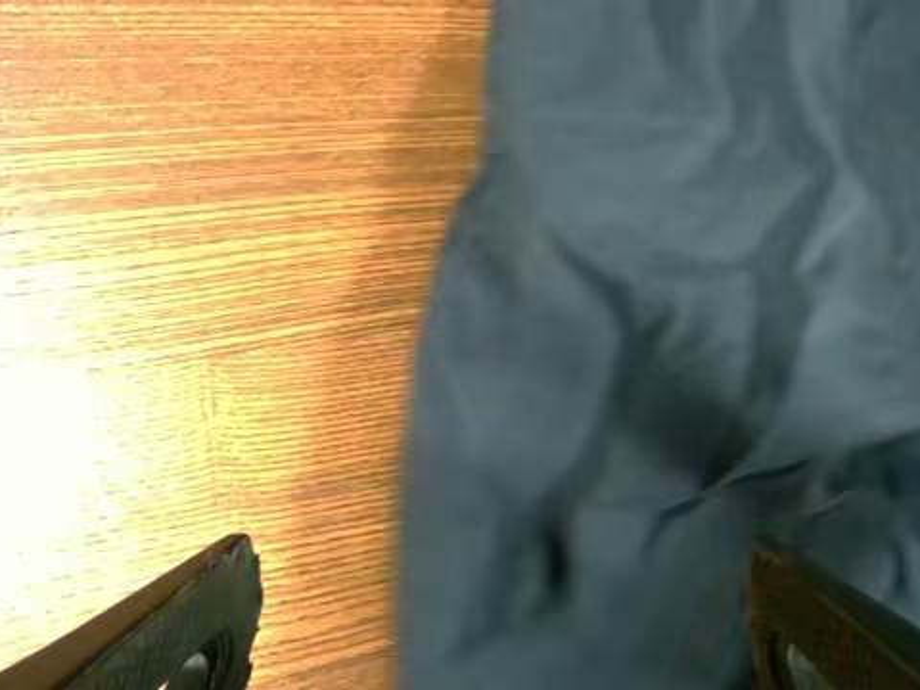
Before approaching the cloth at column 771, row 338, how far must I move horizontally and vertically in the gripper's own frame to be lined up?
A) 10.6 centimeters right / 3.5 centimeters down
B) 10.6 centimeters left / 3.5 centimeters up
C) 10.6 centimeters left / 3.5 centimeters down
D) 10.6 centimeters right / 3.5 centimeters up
A) 10.6 centimeters right / 3.5 centimeters down
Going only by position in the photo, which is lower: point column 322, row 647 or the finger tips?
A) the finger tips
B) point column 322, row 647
B) point column 322, row 647
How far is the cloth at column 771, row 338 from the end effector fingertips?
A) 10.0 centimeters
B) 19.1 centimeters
B) 19.1 centimeters
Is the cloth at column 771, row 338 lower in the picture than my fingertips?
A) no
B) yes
A) no
